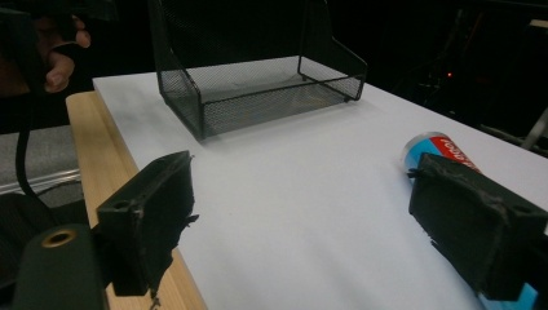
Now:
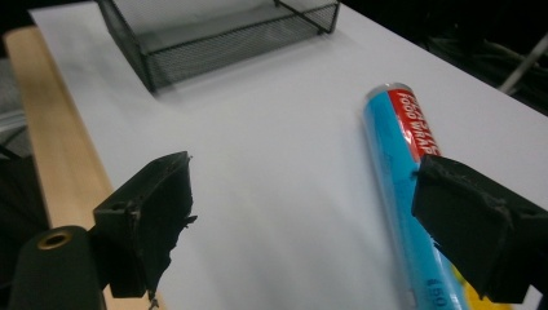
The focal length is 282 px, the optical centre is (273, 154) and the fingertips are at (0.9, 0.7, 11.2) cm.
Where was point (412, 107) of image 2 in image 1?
[458, 151]
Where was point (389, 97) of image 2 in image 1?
[432, 143]
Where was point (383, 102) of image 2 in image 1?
[426, 147]
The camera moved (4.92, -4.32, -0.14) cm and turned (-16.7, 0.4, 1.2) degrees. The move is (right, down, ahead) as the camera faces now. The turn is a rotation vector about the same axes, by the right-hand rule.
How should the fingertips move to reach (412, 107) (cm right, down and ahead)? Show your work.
Same point in image 1: (458, 151)
Lens distortion: small
Without the rotation = (458, 151) rotated by (16.7, -0.4, -1.2) degrees = (463, 62)
Disparity in x = 463 − 412 = 51 px
Pixels from centre = 463 − 273 = 190 px
Depth = (focal length × move right − pixels from centre × move ahead) ÷ disparity = (282 × 4.92 − 190 × (-0.14)) ÷ 51 = (1387.44 − (-26.6)) ÷ 51 = 1414.04 ÷ 51 = 27.7 cm
Right of the camera = (x − centre x) × depth ÷ focal length = (412 − 273) × 27.7 ÷ 282 = 13.7 cm
Down from the camera = (y − centre y) × depth ÷ focal length = (107 − 154) × 27.7 ÷ 282 = -4.6 cm
From the fingertips = (right, down, depth) − fingertips = (13.7, -4.6, 27.7) − (0.9, 0.7, 11.2) = (12.8, -5.3, 16.5) cm
Between the fingers? no
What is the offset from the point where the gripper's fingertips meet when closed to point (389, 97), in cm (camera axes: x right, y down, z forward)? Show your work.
Same point in image 1: (432, 143)
Lens distortion: small
Without the rotation = (432, 143) rotated by (16.7, -0.4, -1.2) degrees = (437, 54)
Disparity in x = 437 − 389 = 48 px
Pixels from centre = 437 − 273 = 164 px
Depth = (focal length × move right − pixels from centre × move ahead) ÷ disparity = (282 × 4.92 − 164 × (-0.14)) ÷ 48 = (1387.44 − (-22.96)) ÷ 48 = 1410.4 ÷ 48 = 29.4 cm
Right of the camera = (x − centre x) × depth ÷ focal length = (389 − 273) × 29.4 ÷ 282 = 12.1 cm
Down from the camera = (y − centre y) × depth ÷ focal length = (97 − 154) × 29.4 ÷ 282 = -5.9 cm
From the fingertips = (right, down, depth) − fingertips = (12.1, -5.9, 29.4) − (0.9, 0.7, 11.2) = (11.2, -6.6, 18.2) cm
Between the fingers? no
